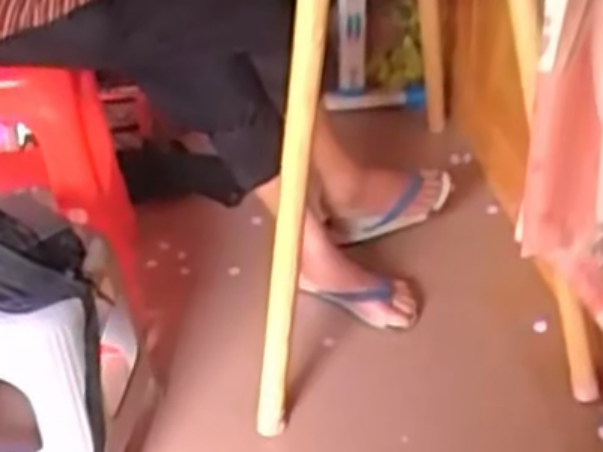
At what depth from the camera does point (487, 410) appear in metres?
1.672

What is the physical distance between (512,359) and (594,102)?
60.6cm

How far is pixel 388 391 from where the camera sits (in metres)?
1.713

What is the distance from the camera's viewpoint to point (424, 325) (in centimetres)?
180.5

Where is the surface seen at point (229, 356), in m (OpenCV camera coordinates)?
(-0.117, 0.211, 1.736)

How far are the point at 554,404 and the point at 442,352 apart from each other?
0.674ft

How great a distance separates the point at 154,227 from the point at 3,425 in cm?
56.5

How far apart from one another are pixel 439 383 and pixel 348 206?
1.186ft

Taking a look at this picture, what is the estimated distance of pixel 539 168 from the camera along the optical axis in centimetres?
132.7

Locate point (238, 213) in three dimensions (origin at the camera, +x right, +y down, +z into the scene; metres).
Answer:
(-0.126, -0.023, 2.144)

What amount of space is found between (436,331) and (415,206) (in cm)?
24.2

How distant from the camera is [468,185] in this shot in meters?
2.256

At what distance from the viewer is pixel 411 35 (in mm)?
2564

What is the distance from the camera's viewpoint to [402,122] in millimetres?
2402

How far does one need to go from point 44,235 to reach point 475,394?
74.0cm

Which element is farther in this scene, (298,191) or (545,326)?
(545,326)

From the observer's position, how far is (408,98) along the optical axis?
8.041 feet

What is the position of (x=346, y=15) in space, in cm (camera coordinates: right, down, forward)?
(9.3, -44.7, 234.6)

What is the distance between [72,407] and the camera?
4.412ft

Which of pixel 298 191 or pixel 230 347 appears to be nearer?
pixel 298 191
